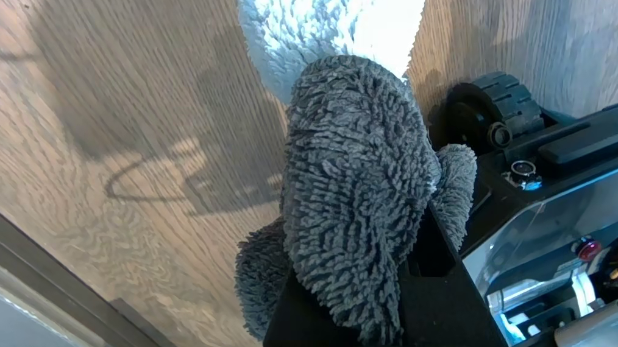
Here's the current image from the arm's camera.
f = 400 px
| point (95, 296)/point (195, 327) closer to camera | Point (95, 296). |
| depth reading for point (47, 334) | 49 cm. |
| point (471, 70) depth (from camera) | 57 cm. |
| point-to-point distance point (471, 70)–point (224, 16) | 35 cm. |
| depth to point (28, 143) | 44 cm. |
| less depth (point (224, 16) vs point (258, 157)) | Point (224, 16). |
| point (195, 327) to point (47, 334) straight line | 26 cm. |
